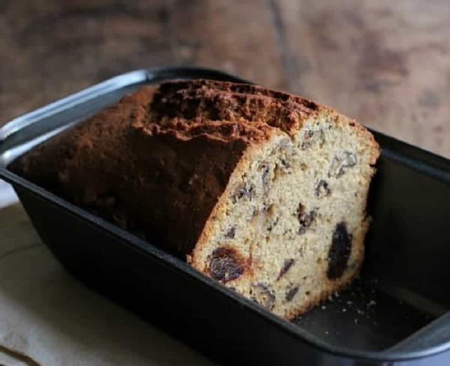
### Would you mind estimating how wide the sliced loaf end is?
a: 89 mm
b: 35 mm
c: 55 mm
a: 89 mm

### 100 mm of clearance, enough for the loaf of bread?
a: No
b: Yes
b: Yes

### how wide the dark date piece in crumb at column 339, row 251 is (mm)? A rough figure will do.
9 mm.

### How far does the camera sit from the loaf of bread?
a: 818 mm
b: 573 mm
b: 573 mm

